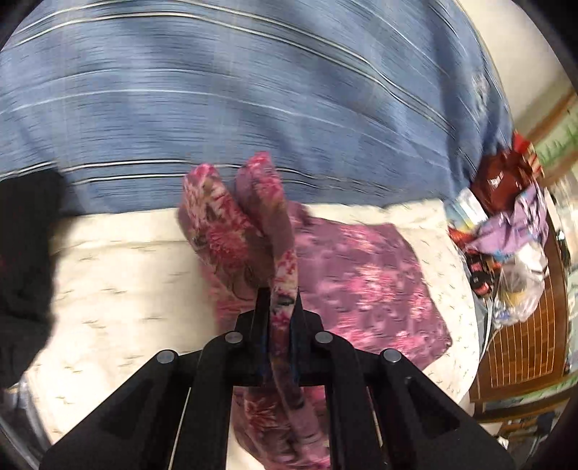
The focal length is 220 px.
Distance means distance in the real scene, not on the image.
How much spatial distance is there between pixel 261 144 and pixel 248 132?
0.78 inches

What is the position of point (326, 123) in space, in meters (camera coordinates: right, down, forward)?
(0.048, -0.118, 0.207)

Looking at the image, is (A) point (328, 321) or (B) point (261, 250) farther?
(A) point (328, 321)

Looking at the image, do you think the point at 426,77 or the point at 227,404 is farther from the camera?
the point at 426,77

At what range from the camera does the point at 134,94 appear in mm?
117

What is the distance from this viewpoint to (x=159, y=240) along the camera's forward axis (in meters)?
0.218

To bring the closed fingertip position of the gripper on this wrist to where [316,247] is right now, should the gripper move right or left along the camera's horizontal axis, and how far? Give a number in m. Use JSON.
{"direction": "right", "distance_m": 0.044}

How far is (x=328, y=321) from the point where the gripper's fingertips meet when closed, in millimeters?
142

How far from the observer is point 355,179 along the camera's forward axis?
288mm

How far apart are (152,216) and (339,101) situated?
229 mm

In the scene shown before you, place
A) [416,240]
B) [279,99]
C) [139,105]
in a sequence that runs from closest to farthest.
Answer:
[139,105], [279,99], [416,240]

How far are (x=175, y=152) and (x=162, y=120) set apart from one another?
0.033 metres

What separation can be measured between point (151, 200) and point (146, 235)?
41mm

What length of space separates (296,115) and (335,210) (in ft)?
0.571

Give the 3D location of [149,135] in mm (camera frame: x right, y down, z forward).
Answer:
(-108, -84, 148)

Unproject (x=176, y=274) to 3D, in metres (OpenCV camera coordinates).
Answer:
(-0.105, 0.038, 0.207)

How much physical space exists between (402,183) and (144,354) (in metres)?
0.432

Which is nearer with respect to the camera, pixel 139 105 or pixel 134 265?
pixel 139 105

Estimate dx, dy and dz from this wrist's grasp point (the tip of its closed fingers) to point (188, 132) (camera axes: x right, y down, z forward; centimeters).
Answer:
(-7.8, -12.4, 3.2)

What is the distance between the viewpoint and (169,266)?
0.683 ft

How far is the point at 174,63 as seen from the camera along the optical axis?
0.114 m

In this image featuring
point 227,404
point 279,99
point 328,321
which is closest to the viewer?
point 227,404

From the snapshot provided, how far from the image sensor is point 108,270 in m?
0.178

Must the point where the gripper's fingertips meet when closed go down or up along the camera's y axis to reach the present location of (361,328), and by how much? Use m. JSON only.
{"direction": "down", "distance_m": 0.081}

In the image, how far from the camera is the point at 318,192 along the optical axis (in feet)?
0.936

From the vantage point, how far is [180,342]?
17.8cm

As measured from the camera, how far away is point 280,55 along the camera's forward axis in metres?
0.138
